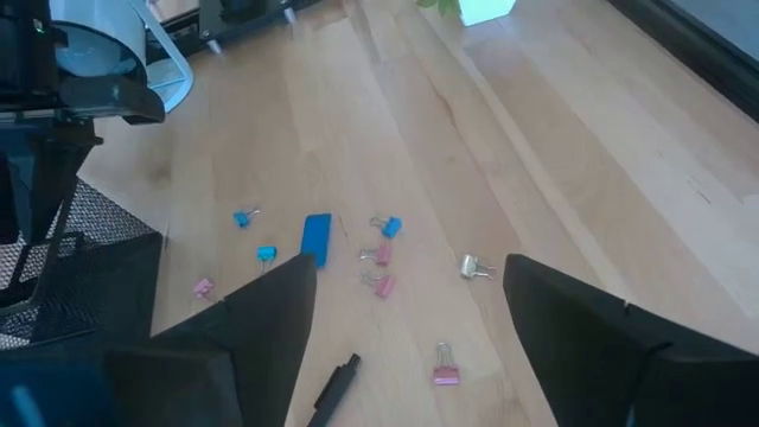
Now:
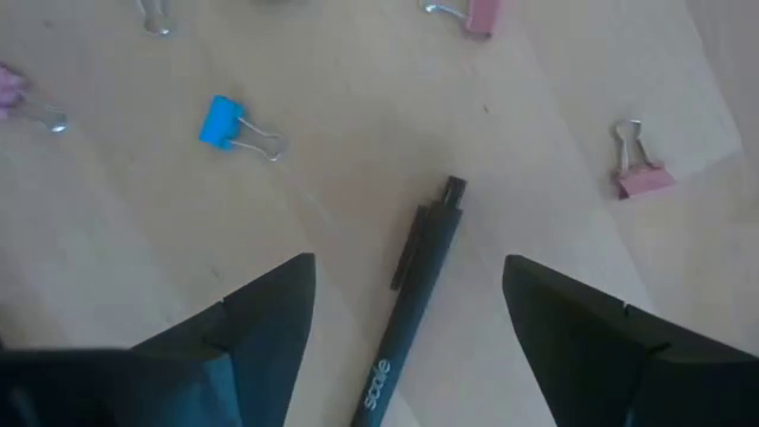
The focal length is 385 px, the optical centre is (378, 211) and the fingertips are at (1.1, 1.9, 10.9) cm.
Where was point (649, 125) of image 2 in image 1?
[453, 347]
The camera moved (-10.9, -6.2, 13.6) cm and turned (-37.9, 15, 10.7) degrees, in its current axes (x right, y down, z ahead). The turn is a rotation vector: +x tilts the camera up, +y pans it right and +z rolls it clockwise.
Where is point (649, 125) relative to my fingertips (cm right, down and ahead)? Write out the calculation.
Match in image 1: (453, 347)
Lens distortion: small
With the camera's turn undone = (453, 347) rotated by (37.9, -15, -10.7) degrees = (347, 76)
Parallax in x = 347 - 649 = -302 px
Pixels from centre = 347 - 378 = -31 px
Depth = (focal length * move right - pixels from centre * move ahead) / parallax = (385 * (-10.9) - (-31) * 13.6) / (-302) = (-4196.5 - (-421.6)) / (-302) = -3774.9 / (-302) = 12.5 cm
Right of the camera = (x - centre x) * depth / focal length = (649 - 378) * 12.5 / 385 = 8.8 cm
Down from the camera = (y - centre y) * depth / focal length = (125 - 211) * 12.5 / 385 = -2.8 cm
Offset = (right, down, depth) - fingertips = (8.8, -2.8, 12.5) - (1.1, 1.9, 10.9) = (7.7, -4.7, 1.6) cm
Would the fingertips close on that exact spot? no
